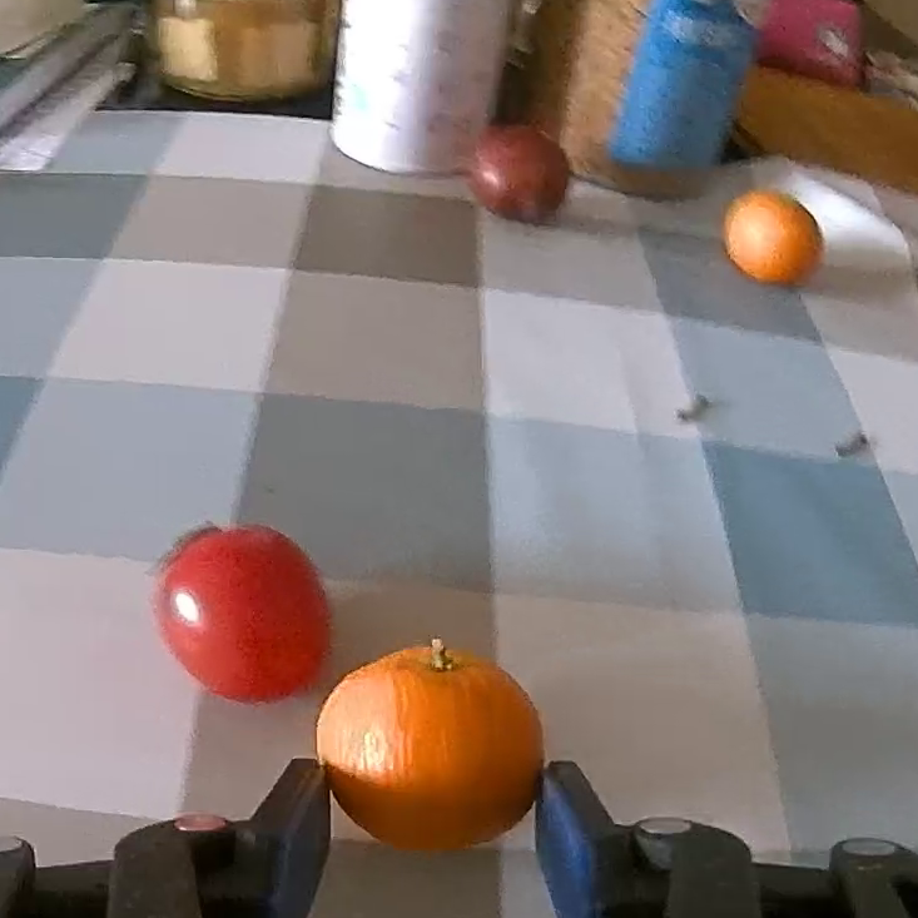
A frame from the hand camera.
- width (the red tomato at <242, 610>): 0.035 m
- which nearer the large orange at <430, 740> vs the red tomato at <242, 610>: The large orange
